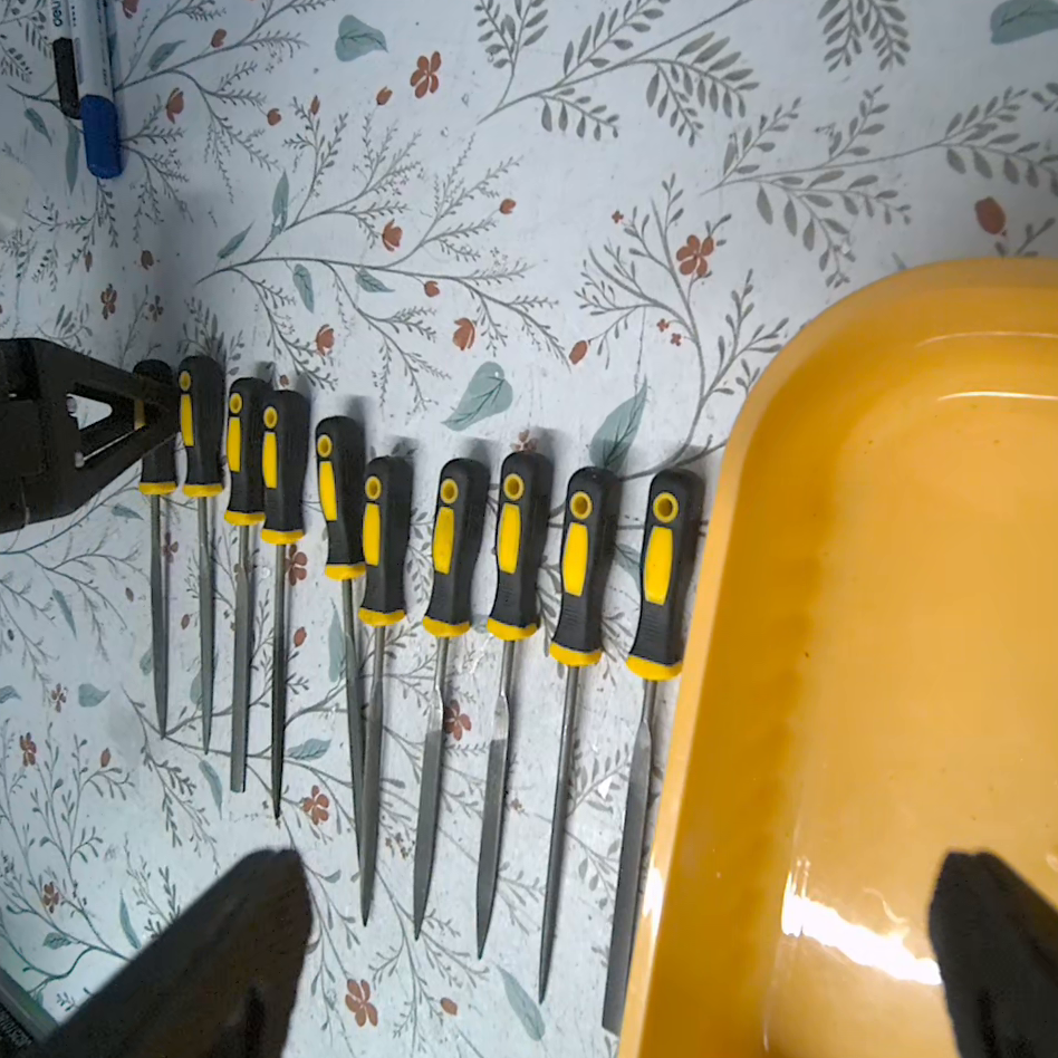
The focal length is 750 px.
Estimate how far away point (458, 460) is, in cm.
27.6
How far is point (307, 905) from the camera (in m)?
0.098
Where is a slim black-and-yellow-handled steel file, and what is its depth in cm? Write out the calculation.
Location: (596, 492)
Edge pixels: (539, 996), (595, 467)
Span in pixels = √((595 − 539)² + (996 − 467)²) = 532 px
Physical span ≈ 17.7 cm
Depth = focal length × physical span ÷ span in pixels = 750 × 17.7 ÷ 532 = 25.0 cm
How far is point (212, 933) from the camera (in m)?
0.077
